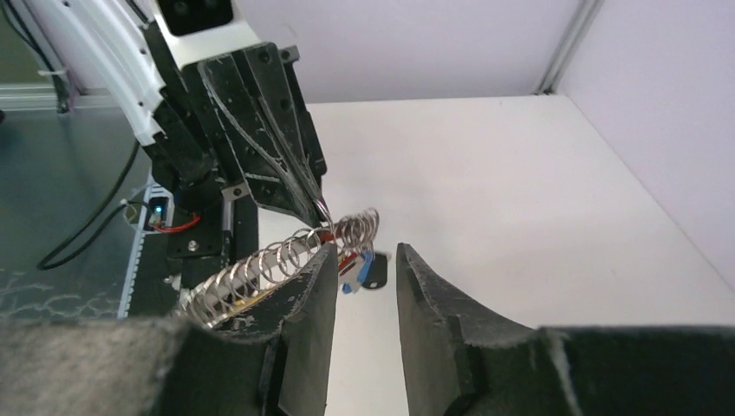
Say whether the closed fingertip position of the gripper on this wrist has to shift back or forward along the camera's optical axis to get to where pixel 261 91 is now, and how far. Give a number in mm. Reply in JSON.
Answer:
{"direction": "forward", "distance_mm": 85}

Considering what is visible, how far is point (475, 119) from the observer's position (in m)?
0.780

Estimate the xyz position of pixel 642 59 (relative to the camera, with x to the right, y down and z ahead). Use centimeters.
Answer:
(50.4, -27.6, 68.4)

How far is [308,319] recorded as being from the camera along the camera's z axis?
0.260 feet

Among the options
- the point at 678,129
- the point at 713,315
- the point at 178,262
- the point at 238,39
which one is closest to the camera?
the point at 238,39

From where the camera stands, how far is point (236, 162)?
26.8cm

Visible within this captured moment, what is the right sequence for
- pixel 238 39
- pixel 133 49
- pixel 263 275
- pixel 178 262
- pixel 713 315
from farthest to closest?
1. pixel 713 315
2. pixel 178 262
3. pixel 133 49
4. pixel 238 39
5. pixel 263 275

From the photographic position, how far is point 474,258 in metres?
0.562

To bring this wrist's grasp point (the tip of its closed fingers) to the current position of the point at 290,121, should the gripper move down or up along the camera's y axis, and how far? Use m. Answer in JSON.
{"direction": "up", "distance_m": 0.072}

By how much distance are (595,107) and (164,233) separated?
864 mm

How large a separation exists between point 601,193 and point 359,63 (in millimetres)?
537

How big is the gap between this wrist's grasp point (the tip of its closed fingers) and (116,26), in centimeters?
34.2

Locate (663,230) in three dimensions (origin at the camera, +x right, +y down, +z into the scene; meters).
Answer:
(0.505, 0.038, 0.637)

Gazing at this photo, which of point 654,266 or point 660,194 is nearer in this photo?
point 654,266

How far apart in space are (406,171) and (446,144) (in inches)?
4.53

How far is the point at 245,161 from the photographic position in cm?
25.3

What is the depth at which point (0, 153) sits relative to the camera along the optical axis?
59.5cm

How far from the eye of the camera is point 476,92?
0.905 metres

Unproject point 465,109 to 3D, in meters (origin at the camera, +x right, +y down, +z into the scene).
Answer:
(0.201, -0.211, 0.796)

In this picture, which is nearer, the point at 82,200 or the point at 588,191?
the point at 82,200

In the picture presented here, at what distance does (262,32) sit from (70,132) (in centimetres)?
37.8

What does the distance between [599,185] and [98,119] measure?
0.927 m

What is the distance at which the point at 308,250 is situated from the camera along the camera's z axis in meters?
0.205

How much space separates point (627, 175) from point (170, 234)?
2.664 ft

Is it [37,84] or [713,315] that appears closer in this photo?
[713,315]

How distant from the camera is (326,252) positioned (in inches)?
5.01

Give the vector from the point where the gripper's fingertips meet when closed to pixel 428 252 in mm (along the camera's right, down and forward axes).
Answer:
(88, 50, 411)
